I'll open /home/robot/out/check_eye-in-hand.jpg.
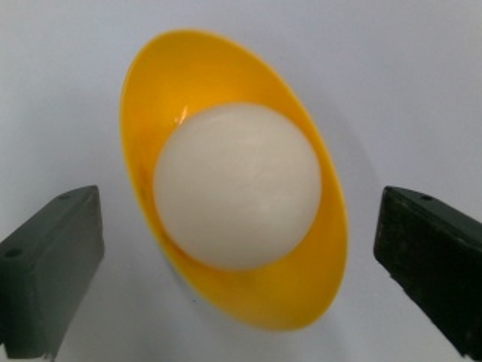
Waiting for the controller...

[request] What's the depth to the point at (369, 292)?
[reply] Estimated at 0.183m.
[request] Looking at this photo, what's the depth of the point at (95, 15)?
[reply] Maybe 0.177m.
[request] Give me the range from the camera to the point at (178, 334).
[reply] 0.175m from the camera.
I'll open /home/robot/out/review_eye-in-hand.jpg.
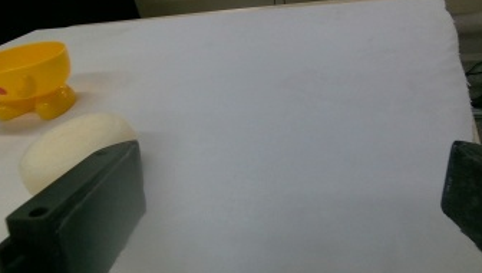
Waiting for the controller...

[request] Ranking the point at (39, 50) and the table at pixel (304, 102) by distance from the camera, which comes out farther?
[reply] I think the point at (39, 50).
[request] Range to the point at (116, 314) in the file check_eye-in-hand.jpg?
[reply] 0.173m.
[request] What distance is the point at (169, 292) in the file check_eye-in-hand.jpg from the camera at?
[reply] The camera is 0.175m from the point at (169, 292) in the file check_eye-in-hand.jpg.
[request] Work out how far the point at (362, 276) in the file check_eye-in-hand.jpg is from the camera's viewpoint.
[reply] Roughly 0.183m.
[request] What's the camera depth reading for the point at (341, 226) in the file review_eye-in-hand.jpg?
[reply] I'd estimate 0.141m.
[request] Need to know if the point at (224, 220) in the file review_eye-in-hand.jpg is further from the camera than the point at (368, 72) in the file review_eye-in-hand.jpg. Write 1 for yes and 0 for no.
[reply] 0
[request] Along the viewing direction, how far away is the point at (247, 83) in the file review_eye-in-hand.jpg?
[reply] Roughly 0.268m from the viewpoint.
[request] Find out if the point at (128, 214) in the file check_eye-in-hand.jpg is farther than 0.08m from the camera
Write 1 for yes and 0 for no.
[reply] 1
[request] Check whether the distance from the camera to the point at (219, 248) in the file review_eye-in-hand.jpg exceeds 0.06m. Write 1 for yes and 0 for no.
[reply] 1
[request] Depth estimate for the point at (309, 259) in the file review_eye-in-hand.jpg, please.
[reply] Close to 0.132m.
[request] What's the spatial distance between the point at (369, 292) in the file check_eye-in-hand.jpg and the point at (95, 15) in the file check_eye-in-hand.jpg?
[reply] About 0.214m, straight-line.
